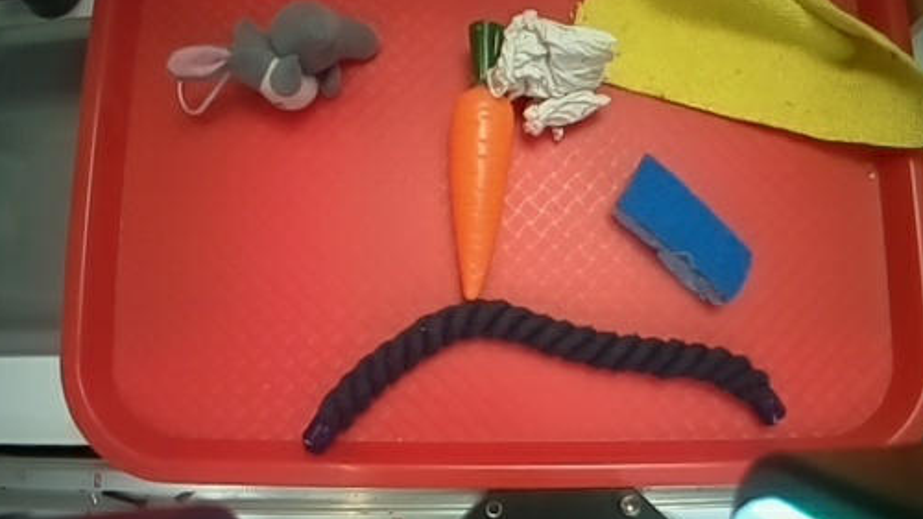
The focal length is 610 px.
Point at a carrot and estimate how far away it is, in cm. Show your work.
Position in the image: (479, 189)
Endpoints: (467, 298), (490, 23)
Apparent size = sqrt((490 - 467)^2 + (298 - 23)^2) = 276 px
Actual size ≈ 12.5 cm
Distance = focal length * actual size / apparent size = 610 * 12.5 / 276 = 27.6 cm
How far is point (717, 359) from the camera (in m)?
0.279
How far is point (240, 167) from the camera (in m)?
0.291
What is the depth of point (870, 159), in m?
0.299
